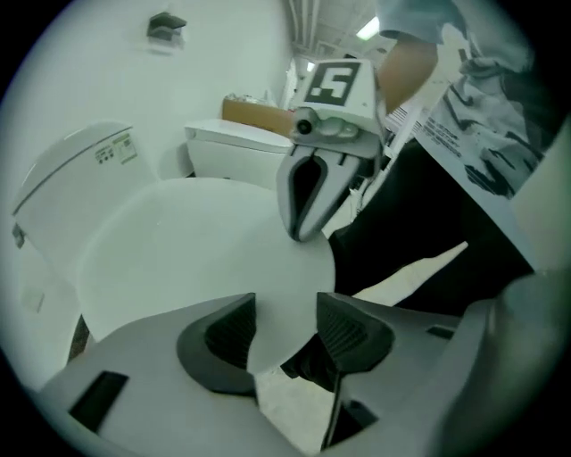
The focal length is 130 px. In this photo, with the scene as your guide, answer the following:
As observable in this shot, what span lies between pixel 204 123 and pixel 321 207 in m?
1.003

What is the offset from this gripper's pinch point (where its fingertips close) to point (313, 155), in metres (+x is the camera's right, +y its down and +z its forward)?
(0.021, -0.131, 0.022)

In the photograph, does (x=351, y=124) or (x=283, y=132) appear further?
(x=283, y=132)

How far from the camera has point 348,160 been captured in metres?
0.108

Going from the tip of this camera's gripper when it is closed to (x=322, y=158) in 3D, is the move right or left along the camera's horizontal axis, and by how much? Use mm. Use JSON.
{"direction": "right", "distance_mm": 28}

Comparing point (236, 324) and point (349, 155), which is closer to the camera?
point (236, 324)

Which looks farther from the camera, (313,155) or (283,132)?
(283,132)

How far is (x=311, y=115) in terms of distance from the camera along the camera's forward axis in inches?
4.09

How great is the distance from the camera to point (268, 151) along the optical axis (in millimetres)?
673

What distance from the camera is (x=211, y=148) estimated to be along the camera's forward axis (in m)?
0.660

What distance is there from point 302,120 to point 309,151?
0.109ft

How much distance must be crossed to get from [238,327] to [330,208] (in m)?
0.112

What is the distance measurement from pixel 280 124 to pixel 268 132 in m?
0.340

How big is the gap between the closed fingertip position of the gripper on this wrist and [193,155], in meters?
0.979

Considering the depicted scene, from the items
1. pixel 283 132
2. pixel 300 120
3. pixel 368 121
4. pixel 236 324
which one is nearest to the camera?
pixel 236 324

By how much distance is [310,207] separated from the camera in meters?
0.124

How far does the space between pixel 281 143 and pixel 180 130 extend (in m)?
0.684

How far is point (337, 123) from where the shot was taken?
0.100 metres

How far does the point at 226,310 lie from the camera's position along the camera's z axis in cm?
6.0

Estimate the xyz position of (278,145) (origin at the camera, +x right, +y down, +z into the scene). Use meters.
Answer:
(-0.042, -0.457, 0.669)

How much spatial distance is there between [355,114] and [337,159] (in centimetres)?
4.3

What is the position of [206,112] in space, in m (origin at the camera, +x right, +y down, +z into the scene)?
(-0.638, -0.929, 0.780)

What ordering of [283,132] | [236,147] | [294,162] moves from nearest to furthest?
[294,162]
[236,147]
[283,132]

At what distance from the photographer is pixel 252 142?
2.079 feet

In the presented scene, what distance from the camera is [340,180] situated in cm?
11.2

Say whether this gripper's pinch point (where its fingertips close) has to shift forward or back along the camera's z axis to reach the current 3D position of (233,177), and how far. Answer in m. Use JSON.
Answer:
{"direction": "forward", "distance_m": 0.691}

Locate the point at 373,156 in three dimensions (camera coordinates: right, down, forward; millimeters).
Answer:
(74, -61, 95)
